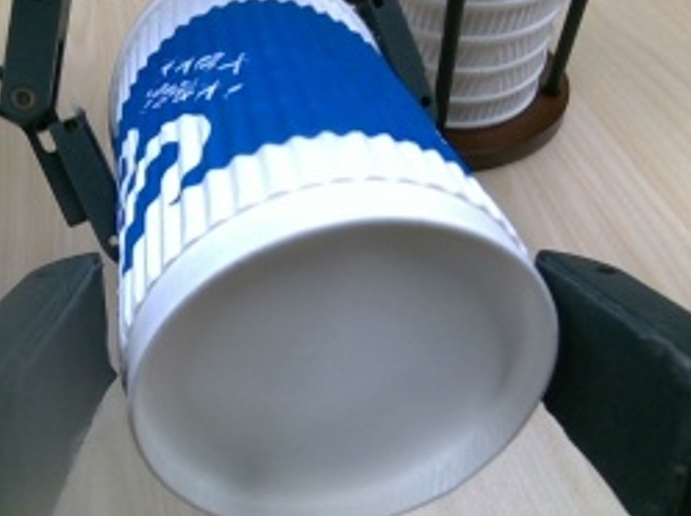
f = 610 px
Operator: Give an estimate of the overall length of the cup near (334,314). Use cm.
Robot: Around 10.1cm.
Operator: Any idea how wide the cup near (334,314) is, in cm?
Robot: Around 5.4cm.
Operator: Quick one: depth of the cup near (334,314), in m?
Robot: Around 0.081m.
